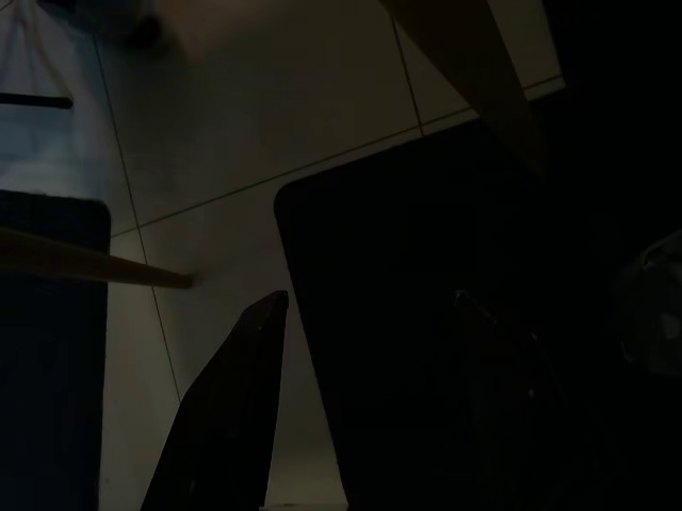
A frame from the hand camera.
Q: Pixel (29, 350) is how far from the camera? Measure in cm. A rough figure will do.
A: approximately 93cm
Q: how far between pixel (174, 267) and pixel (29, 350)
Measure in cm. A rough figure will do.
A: approximately 44cm
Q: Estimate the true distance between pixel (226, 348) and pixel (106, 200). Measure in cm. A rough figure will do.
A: approximately 89cm
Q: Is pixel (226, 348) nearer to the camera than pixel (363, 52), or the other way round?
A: pixel (226, 348)
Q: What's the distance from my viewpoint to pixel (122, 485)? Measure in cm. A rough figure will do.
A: approximately 87cm
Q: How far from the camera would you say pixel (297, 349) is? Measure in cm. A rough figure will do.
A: approximately 71cm
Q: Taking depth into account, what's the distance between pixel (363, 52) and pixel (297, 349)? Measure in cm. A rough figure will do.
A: approximately 47cm
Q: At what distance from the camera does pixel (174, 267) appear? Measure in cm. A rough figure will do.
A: approximately 80cm
